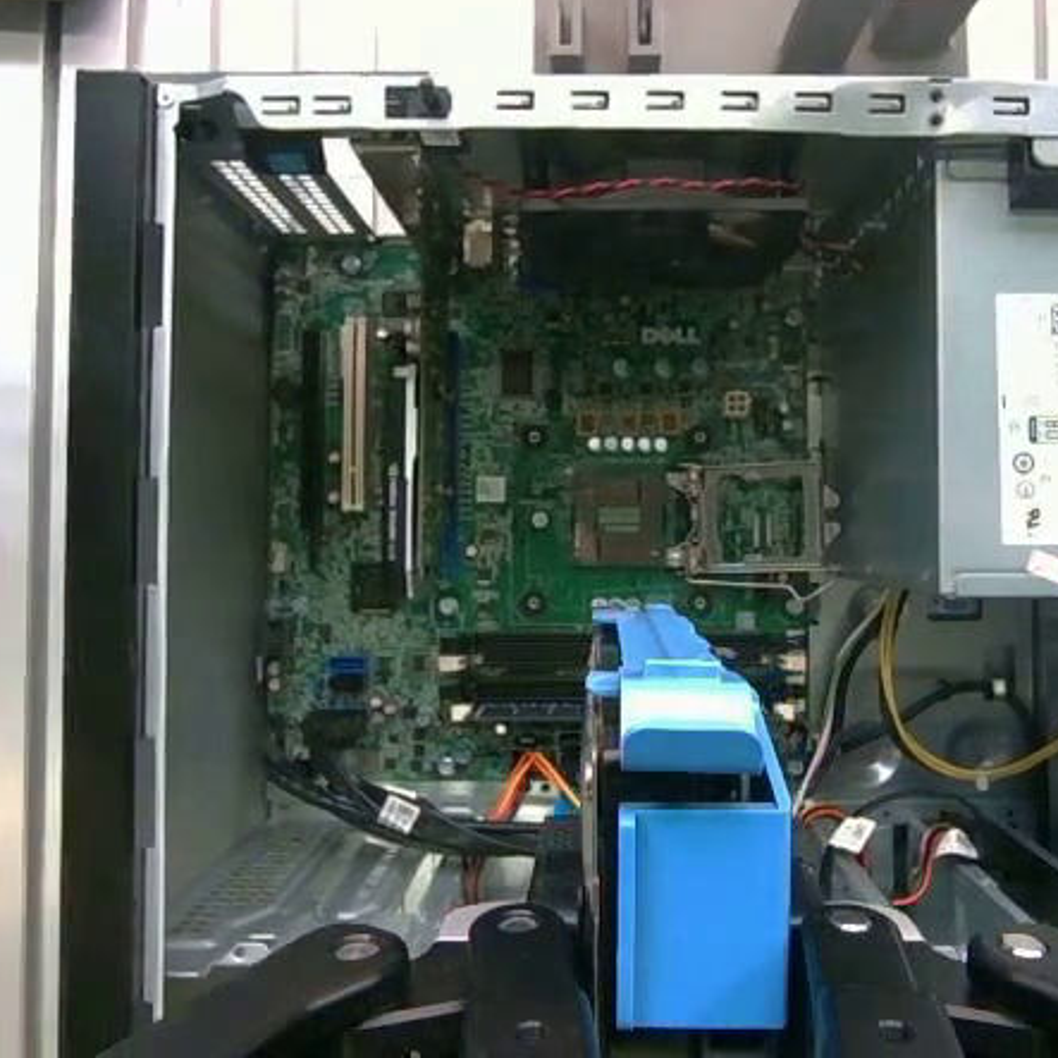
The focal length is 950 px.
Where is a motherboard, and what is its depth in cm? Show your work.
Location: (512, 454)
Opposite edges: (274, 507), (826, 521)
Size in pixels = √((826 − 274)² + (521 − 507)²) = 552 px
True size ≈ 24.4 cm
Distance = focal length × true size ÷ size in pixels = 950 × 24.4 ÷ 552 = 42.0 cm
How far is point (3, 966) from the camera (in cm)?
43.7
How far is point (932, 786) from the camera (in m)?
0.424
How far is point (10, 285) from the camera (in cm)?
44.8
